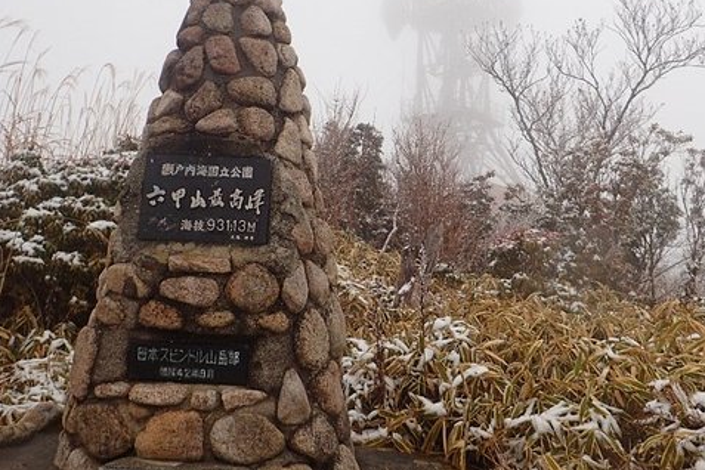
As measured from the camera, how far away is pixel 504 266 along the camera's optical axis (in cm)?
649

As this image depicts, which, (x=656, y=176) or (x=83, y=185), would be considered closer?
(x=83, y=185)

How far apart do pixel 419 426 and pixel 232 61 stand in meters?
2.10

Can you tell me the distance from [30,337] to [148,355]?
6.29ft

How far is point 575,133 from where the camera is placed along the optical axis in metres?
11.3

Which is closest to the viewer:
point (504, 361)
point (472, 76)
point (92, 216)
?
point (504, 361)

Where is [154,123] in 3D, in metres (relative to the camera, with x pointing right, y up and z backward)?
(-0.89, 0.51, -2.86)

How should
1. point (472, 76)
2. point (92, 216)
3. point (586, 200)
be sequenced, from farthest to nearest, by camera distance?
point (472, 76), point (586, 200), point (92, 216)

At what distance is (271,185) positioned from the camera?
2760 mm

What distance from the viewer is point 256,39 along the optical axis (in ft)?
9.36

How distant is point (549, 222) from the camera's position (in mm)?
7608

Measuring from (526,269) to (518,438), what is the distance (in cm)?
348

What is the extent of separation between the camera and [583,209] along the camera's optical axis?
745 centimetres

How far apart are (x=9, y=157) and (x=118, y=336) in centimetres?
346

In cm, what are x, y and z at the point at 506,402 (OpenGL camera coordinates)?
(82, -89, -328)

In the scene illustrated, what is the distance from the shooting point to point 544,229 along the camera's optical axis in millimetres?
7262

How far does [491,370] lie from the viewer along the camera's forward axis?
11.3 feet

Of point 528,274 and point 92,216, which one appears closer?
point 92,216

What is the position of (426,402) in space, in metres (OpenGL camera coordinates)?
(0.41, -0.92, -3.39)

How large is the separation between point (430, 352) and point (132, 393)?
168 cm

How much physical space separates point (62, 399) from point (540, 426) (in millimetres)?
2662

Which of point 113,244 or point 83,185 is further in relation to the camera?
point 83,185

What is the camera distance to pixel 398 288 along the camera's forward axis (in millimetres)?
5118
